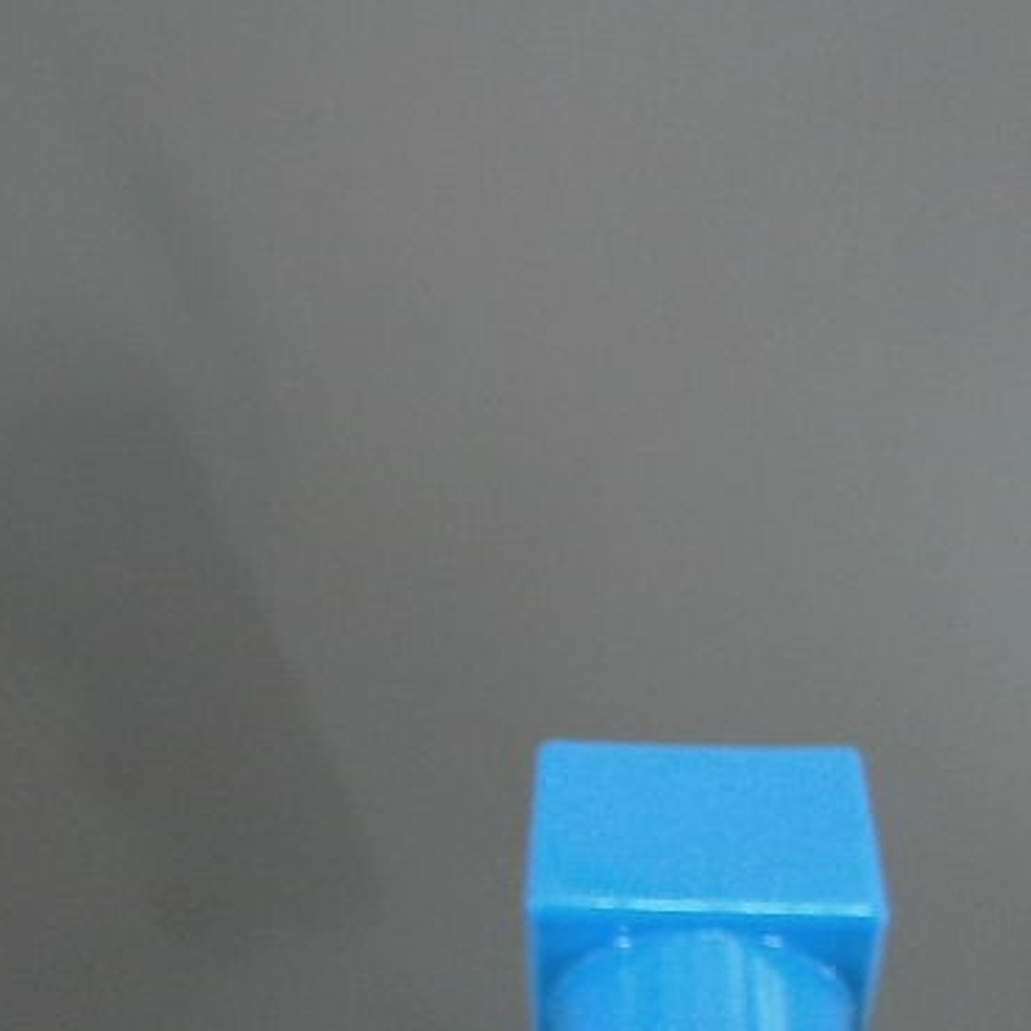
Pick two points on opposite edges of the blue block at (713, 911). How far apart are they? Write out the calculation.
Real span ~ 3.8 cm
Endpoints: (528, 911), (887, 911)
Span in pixels = 887 - 528 = 359 px
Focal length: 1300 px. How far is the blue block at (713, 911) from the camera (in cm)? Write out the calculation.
Distance from the camera = focal length * real span / span in pixels = 1300 * 3.8 / 359 = 13.8 cm
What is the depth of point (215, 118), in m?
0.288
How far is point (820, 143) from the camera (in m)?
0.294
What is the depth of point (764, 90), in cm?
29.2
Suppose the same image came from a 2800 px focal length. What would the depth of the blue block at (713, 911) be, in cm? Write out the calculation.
Distance from the camera = focal length * real span / span in pixels = 2800 * 3.8 / 359 = 29.6 cm
